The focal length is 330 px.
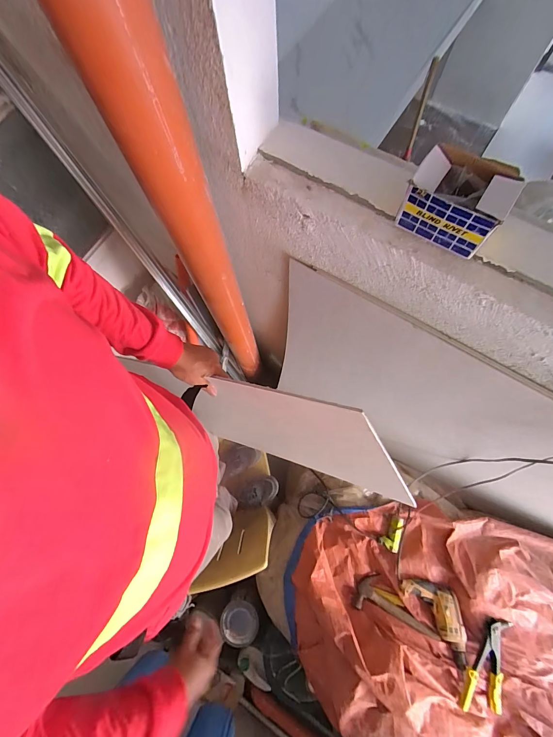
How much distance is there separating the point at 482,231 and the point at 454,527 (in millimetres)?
1009

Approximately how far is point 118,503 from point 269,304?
86.8 cm

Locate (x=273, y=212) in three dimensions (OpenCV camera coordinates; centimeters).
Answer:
(-0.5, -31.4, 65.4)

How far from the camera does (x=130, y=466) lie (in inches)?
9.97

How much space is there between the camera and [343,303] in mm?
746

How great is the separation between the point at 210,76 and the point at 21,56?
559 millimetres

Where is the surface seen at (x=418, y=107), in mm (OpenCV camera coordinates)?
(933, -1708, 2137)

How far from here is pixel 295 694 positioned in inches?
47.31

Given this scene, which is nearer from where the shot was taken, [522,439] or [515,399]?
[515,399]

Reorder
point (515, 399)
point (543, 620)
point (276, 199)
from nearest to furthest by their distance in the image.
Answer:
point (276, 199) < point (515, 399) < point (543, 620)

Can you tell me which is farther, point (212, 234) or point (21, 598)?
point (212, 234)

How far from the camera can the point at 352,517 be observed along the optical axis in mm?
1184

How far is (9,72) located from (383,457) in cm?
111.6

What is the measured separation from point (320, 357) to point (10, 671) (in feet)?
2.978

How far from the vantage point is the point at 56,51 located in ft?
2.025

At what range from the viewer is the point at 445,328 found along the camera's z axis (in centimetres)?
65.0

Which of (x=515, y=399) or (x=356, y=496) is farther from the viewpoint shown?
(x=356, y=496)

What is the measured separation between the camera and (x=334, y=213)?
0.569 metres

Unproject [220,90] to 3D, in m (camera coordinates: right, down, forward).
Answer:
(-0.081, -0.407, 0.477)

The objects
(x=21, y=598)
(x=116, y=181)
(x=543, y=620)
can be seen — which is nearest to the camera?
(x=21, y=598)

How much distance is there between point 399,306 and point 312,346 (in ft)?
1.123

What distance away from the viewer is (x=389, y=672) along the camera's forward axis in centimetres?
88.7

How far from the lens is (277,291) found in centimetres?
94.9
